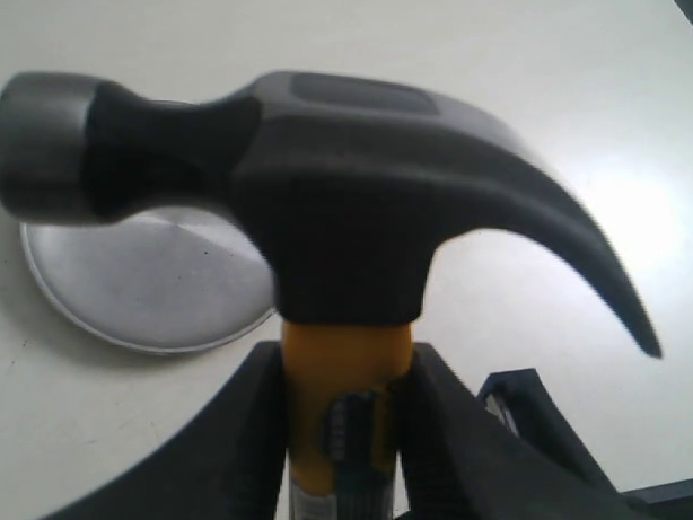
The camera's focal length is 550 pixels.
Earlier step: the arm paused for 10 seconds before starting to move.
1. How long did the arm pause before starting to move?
The arm paused for 10 seconds.
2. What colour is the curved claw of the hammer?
Black
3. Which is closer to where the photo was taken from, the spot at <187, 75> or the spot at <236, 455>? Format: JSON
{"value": "spot at <236, 455>"}
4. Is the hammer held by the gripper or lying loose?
Held by the gripper
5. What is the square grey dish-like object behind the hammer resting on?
It's round, not square; a pale surface
